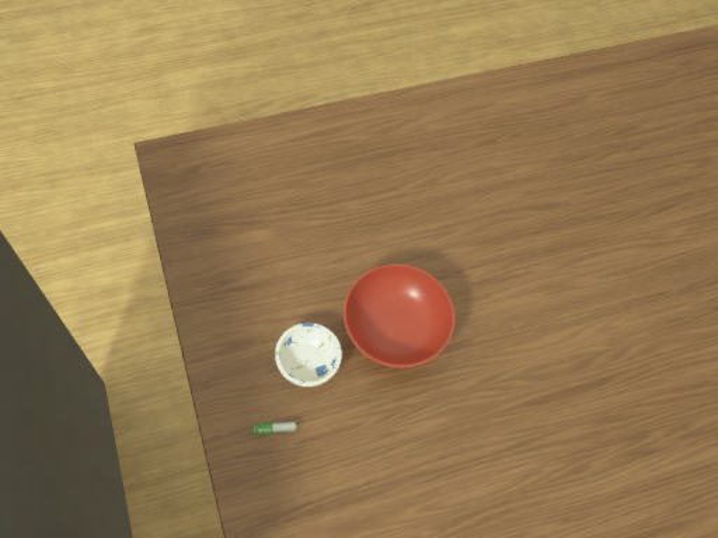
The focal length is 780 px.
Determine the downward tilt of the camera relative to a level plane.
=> 63°
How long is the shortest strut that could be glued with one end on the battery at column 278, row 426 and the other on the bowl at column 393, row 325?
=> 11.7 centimetres
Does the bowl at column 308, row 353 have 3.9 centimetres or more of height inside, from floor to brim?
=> nope
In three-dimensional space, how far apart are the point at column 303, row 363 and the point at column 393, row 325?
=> 12.8 centimetres
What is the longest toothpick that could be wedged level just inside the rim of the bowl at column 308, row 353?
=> 7.4 centimetres
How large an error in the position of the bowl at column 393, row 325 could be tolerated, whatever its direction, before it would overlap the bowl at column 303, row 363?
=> 1.5 centimetres
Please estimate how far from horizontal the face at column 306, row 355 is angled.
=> 0°
